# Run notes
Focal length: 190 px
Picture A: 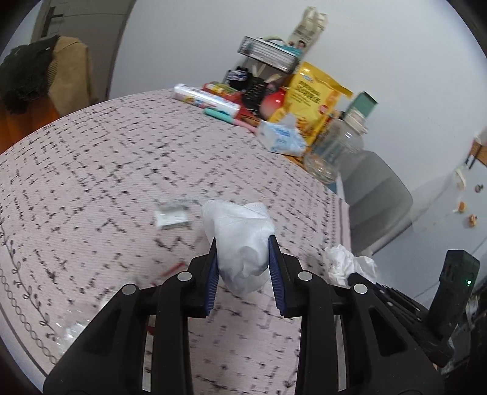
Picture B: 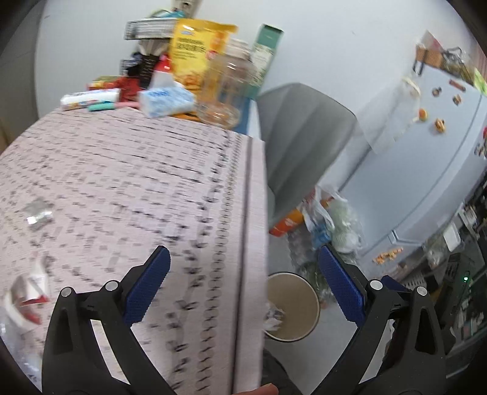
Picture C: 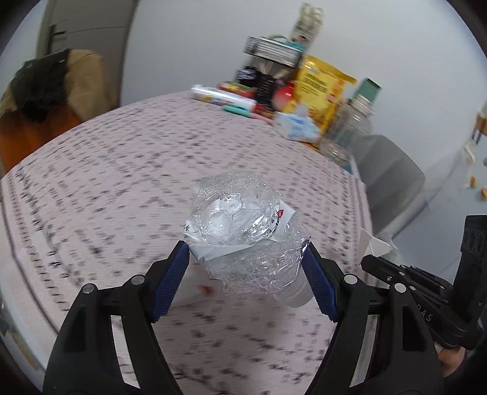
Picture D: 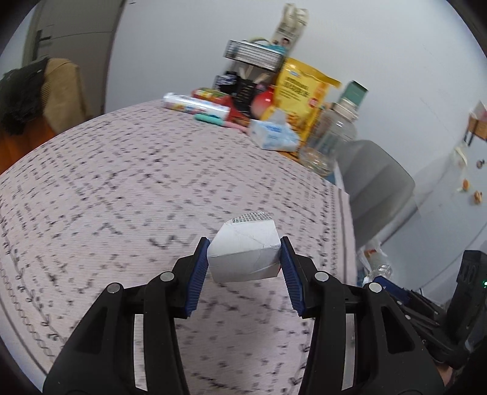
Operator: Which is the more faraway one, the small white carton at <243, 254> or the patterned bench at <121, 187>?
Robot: The patterned bench.
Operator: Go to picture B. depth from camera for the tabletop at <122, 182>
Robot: 23.9 cm.
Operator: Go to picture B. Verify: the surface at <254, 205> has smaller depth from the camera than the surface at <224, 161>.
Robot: Yes.
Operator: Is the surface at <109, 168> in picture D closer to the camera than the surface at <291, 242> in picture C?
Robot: No.
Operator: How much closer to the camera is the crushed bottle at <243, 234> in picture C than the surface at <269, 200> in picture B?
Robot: 65.5 cm.
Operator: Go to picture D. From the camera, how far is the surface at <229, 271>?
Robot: 10.9 cm.
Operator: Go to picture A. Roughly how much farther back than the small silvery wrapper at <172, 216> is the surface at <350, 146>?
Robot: 22.1 cm.
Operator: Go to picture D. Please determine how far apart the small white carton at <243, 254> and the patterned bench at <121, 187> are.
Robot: 22.7 cm.
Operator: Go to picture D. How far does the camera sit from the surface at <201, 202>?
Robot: 27.8 cm.
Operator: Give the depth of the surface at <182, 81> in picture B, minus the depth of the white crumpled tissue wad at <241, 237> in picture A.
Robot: 37.3 cm.
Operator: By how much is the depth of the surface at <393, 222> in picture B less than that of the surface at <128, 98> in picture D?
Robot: 48.4 cm.
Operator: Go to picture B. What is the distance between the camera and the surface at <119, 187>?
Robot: 23.1 cm.
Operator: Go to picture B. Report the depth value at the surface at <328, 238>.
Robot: 87.7 cm.
